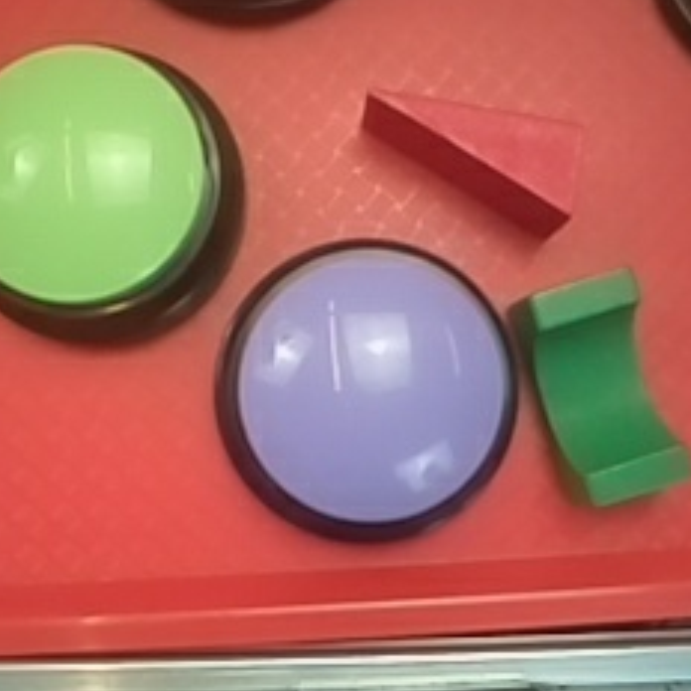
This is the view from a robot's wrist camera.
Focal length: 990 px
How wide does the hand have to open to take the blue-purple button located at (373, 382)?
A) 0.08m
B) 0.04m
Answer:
A
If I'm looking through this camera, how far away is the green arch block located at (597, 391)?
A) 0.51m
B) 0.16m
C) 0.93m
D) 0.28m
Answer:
D
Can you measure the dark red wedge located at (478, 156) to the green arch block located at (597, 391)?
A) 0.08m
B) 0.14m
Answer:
A
